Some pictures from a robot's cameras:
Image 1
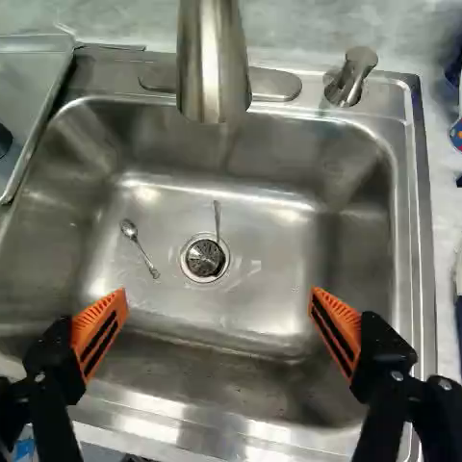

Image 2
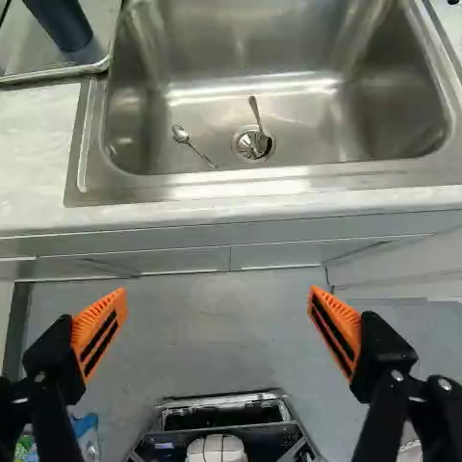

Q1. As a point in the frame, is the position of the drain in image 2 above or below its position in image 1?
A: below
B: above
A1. B

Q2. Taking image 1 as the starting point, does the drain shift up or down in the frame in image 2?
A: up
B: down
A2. A

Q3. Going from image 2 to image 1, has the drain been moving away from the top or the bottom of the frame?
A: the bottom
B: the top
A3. B

